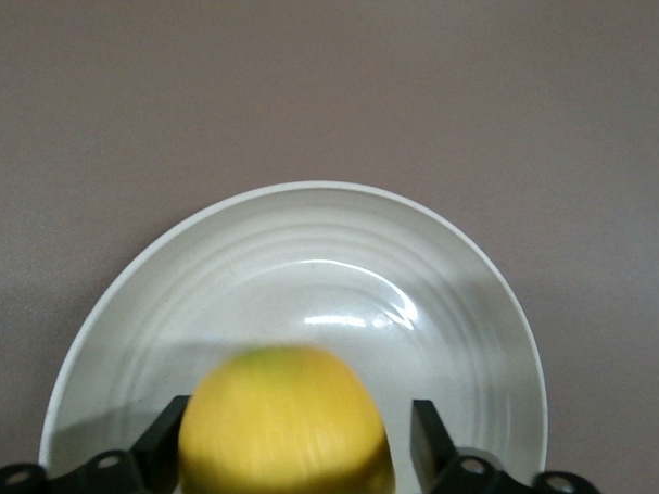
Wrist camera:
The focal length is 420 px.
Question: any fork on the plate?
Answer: No, there's no fork on the plate.

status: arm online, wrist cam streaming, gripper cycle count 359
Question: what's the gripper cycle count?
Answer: 359 cycles

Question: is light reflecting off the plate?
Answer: Yes, there are bright reflections on the plate.

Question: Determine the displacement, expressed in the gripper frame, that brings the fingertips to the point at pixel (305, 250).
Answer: Should be 0.000 metres to the right, 0.067 metres up and 0.017 metres forward.

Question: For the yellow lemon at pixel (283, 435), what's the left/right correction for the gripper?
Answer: 0.003 metres to the left to line up with the yellow lemon at pixel (283, 435).

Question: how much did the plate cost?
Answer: can't tell from the photo

